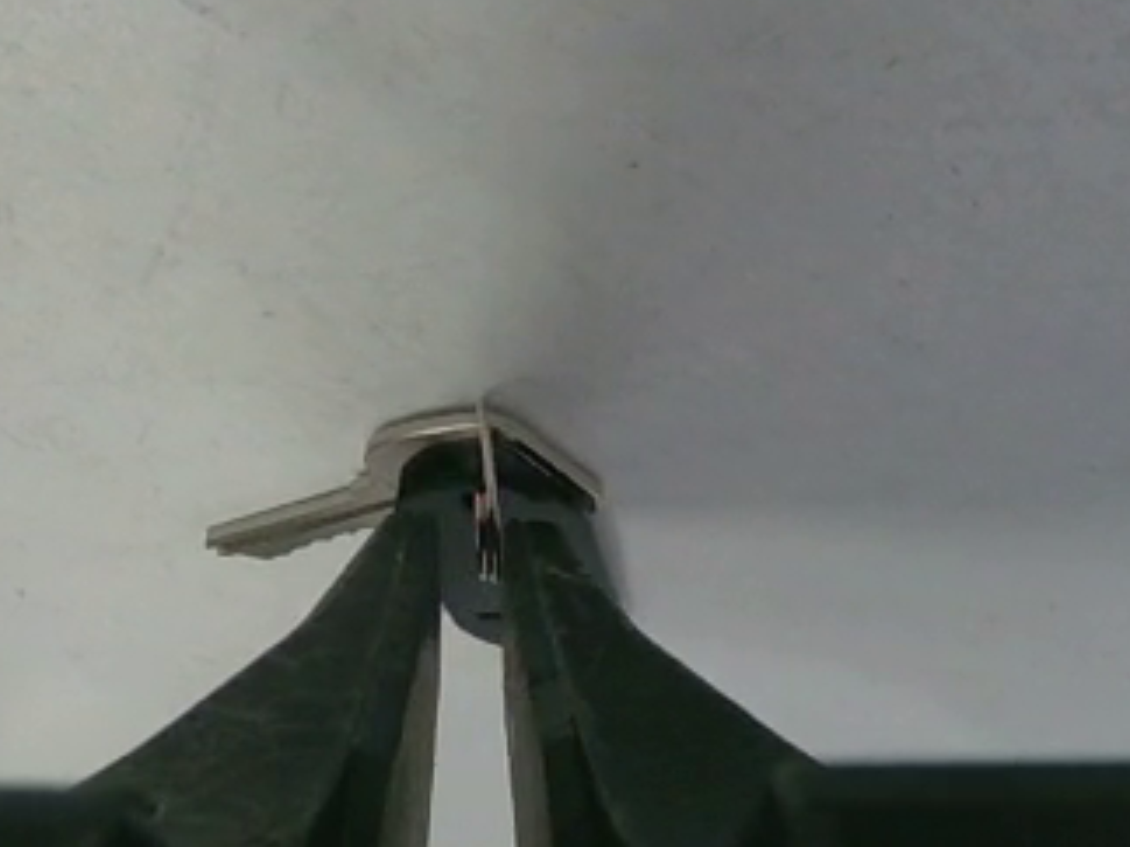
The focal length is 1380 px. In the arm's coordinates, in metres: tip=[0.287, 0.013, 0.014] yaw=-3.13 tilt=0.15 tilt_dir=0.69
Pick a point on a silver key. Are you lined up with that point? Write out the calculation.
Silver key: at (295, 523)
Going straight down, the gripper lands at: (466, 527)
Offset right in the image ≈ -0.023 m
Offset up in the image ≈ -0.018 m
Image right, in the arm's axes = (cos(yaw), sin(yaw)) = (cos(-3.13), sin(-3.13)) = (-1.000, -0.012)
Image up, in the arm's axes = (-sin(yaw), cos(yaw)) = (0.012, -1.000)
Move = offset right × image right + offset up × image up = -0.023 × (-1.000, -0.012) + (-0.018) × (0.012, -1.000) = (0.023, 0.018) m
Target = tip + move = (0.287, 0.013) + (0.023, 0.018) = (0.310, 0.031) m
Length of the move = √(0.023² + 0.018²) = 0.029 m
Lined up (within 0.02 m)? 0.029 ≥ 0.02, so no
